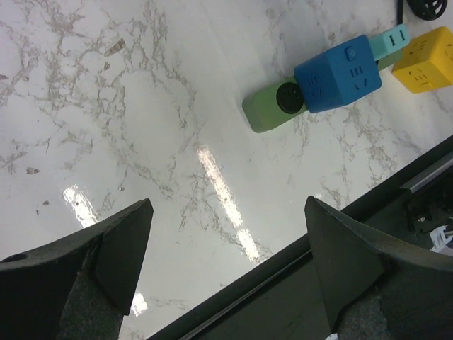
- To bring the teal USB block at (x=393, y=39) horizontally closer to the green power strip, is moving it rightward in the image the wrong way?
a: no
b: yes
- b
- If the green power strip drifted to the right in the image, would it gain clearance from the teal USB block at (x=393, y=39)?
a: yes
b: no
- b
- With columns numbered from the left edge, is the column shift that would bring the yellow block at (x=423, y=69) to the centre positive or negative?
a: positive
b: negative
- b
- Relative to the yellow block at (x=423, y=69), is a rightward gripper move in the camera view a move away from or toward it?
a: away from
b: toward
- b
